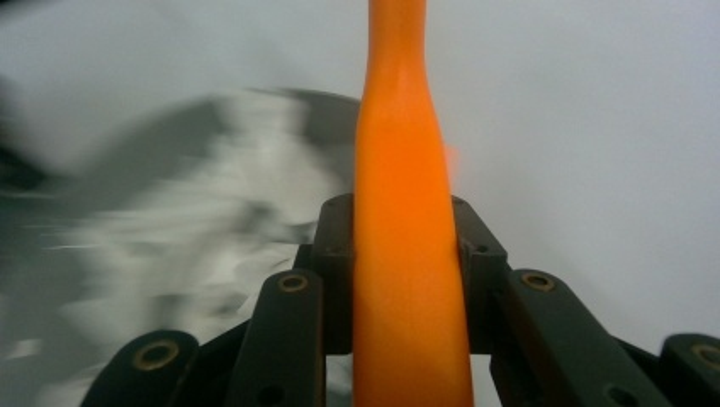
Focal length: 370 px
### Say how far point (359, 209) is from point (191, 39).
[A] 198 mm [B] 287 mm
A

### How much distance separates the camera from point (191, 39)?
[A] 378 mm [B] 635 mm [C] 225 mm
C

### How much distance separates the camera from point (19, 56)?
[A] 407 mm [B] 229 mm
B

